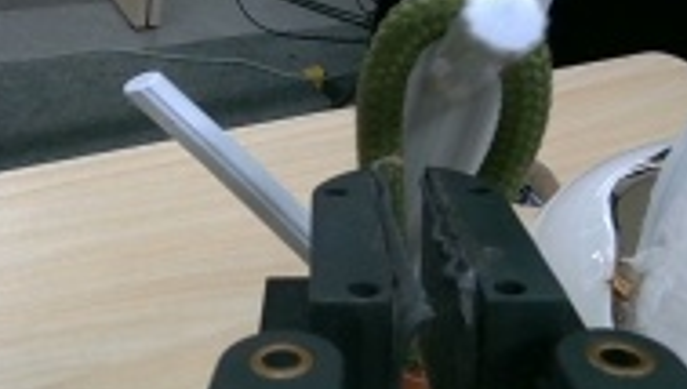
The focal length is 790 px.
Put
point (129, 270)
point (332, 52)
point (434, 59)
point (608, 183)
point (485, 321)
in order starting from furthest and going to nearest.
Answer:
1. point (332, 52)
2. point (129, 270)
3. point (608, 183)
4. point (434, 59)
5. point (485, 321)

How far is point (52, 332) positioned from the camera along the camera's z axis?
292 mm

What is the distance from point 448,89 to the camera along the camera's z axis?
108mm

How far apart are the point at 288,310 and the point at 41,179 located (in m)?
0.293

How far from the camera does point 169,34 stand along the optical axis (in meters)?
1.626

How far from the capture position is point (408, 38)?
0.325ft

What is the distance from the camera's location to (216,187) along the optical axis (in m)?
0.374

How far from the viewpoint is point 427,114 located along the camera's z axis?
11.3 cm

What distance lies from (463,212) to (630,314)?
14.0 centimetres

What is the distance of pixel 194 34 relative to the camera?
1.648 m

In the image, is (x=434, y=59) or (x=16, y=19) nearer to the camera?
(x=434, y=59)

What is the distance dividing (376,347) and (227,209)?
0.959ft

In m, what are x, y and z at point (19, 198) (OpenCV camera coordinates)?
(-0.141, 0.002, 0.342)

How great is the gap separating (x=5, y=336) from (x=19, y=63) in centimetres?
128.2

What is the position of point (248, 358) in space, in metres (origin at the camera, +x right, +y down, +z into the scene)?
(-0.009, 0.015, 0.072)

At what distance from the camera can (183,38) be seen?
1630mm

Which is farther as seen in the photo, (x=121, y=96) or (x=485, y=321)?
(x=121, y=96)

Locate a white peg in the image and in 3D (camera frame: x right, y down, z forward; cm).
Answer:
(467, 78), at (1.6, -1.5, 10.4)
